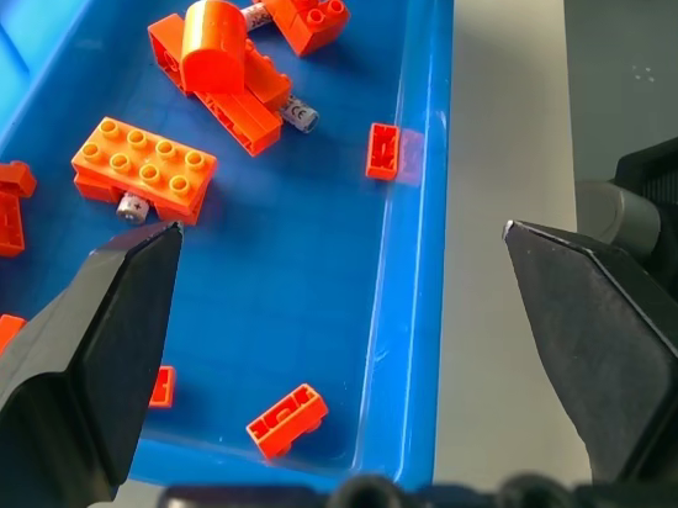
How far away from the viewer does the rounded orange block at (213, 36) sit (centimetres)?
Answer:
21.1
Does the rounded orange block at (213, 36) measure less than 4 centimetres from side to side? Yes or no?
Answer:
Yes.
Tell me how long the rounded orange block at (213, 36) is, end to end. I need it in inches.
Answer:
1.6
